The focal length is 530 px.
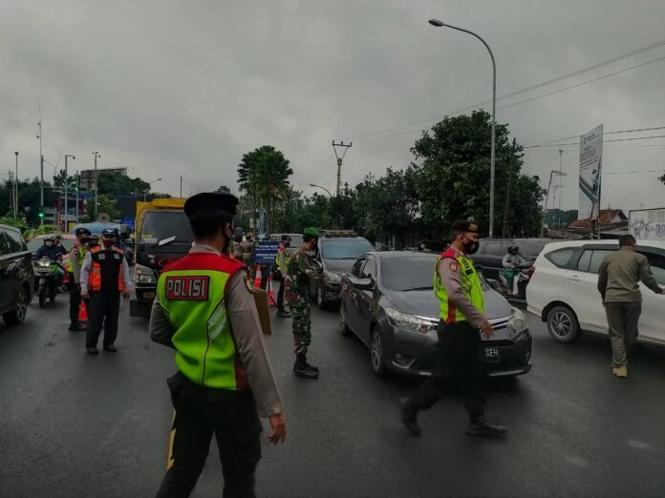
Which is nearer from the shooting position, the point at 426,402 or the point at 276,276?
the point at 426,402

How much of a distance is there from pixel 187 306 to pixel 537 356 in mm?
6314

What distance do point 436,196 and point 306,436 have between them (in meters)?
27.5

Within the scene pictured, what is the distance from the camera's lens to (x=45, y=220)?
250ft

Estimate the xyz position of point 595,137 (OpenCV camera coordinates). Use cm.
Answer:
(902, -382, 1806)

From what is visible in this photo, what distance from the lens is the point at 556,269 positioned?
8492 millimetres

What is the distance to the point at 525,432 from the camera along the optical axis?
455 centimetres

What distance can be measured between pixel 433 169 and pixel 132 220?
30365mm

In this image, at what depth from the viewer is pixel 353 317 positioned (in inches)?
306

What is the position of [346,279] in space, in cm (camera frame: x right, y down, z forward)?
(23, 50, 872)

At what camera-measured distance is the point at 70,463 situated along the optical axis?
3881 millimetres

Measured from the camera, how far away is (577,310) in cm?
798

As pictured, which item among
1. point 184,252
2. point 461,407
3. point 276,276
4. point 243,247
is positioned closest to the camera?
point 461,407

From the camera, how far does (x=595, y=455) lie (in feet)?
13.4

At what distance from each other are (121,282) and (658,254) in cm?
761

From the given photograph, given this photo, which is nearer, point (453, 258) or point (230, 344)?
point (230, 344)

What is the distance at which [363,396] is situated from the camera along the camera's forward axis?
5531 mm

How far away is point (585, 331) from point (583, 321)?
3.24 feet

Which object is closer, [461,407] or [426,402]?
[426,402]

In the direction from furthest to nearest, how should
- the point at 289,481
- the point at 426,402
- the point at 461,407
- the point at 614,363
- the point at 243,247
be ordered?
1. the point at 243,247
2. the point at 614,363
3. the point at 461,407
4. the point at 426,402
5. the point at 289,481

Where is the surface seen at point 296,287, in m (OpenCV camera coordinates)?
(-0.44, 0.48, 6.51)

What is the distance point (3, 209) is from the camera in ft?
251

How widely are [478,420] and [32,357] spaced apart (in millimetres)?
6045
